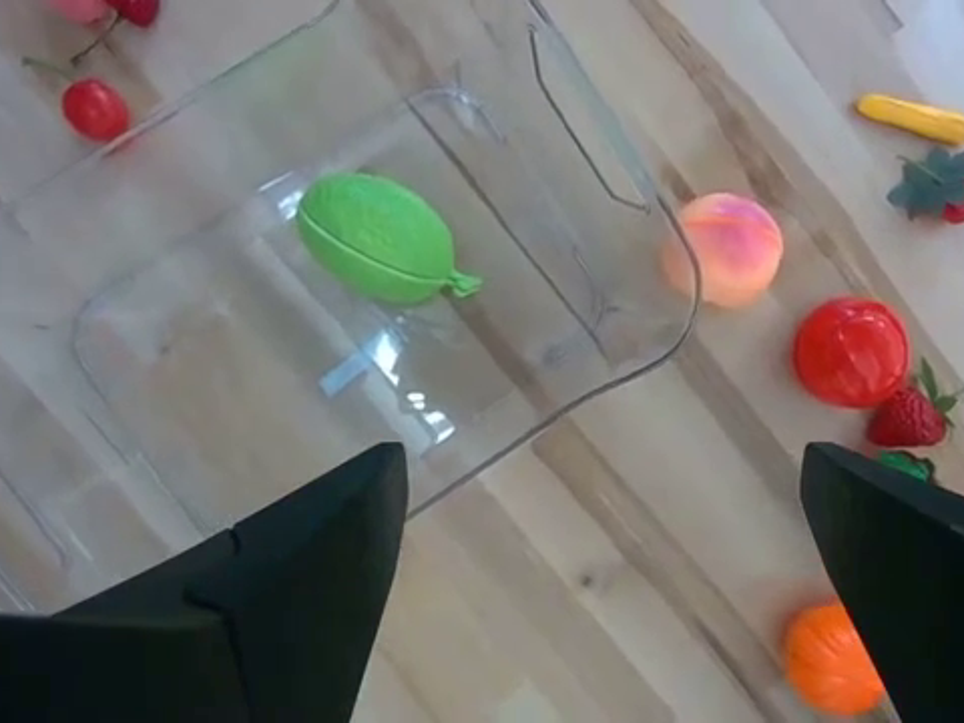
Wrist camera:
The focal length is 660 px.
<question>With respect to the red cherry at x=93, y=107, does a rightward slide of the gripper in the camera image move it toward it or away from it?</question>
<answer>away from it</answer>
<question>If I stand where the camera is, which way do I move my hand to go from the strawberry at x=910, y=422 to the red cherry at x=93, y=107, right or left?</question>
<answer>left</answer>
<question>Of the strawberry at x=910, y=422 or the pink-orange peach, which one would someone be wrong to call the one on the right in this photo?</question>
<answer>the pink-orange peach</answer>
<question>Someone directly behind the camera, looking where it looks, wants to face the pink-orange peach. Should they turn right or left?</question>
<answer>right</answer>
